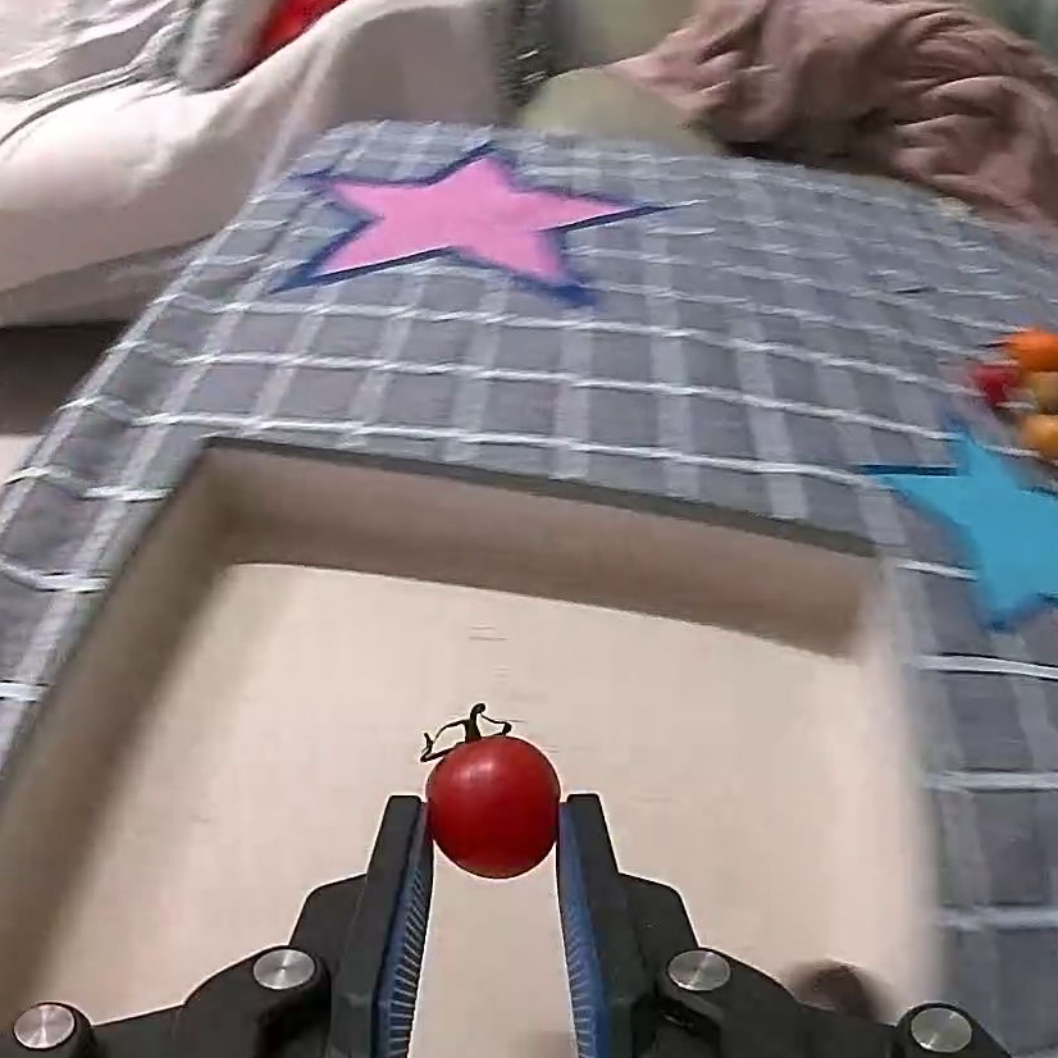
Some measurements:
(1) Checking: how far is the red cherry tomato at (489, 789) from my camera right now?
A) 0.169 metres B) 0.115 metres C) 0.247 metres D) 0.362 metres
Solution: B
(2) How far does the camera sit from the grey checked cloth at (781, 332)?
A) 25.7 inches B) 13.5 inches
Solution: B
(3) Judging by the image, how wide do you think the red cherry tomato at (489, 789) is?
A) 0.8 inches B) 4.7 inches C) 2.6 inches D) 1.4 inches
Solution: A
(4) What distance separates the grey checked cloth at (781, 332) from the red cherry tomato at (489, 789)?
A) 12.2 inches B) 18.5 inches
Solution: A
